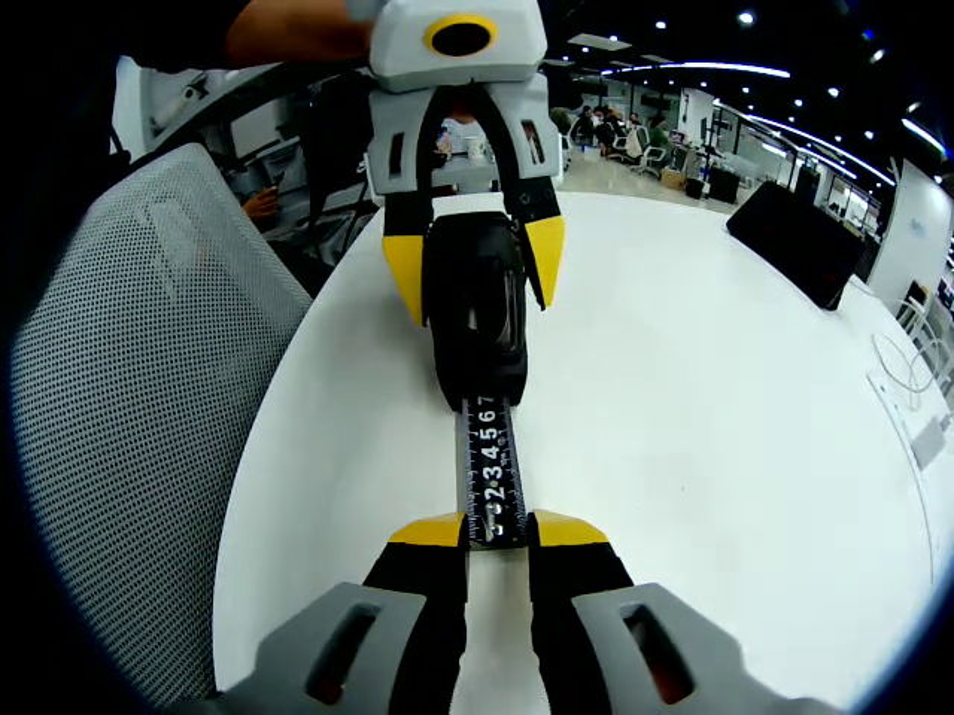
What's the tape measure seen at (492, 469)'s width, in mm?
23 millimetres.

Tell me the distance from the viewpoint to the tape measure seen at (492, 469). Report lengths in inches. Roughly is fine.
5 inches.

